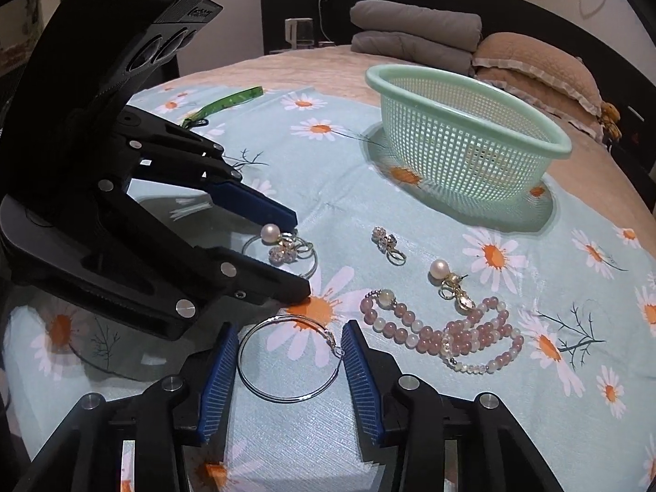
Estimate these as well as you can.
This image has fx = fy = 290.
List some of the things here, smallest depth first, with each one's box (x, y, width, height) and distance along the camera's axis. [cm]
pink bead bracelet: [360, 289, 164, 85], 12.3 cm
pearl earring: [429, 259, 46, 54], 14.2 cm
light green plastic basket: [366, 65, 205, 138], 14.6 cm
pearl earring: [372, 226, 34, 40], 16.8 cm
green strap: [181, 86, 82, 43], 33.0 cm
gray folded blanket: [351, 31, 122, 44], 95.1 cm

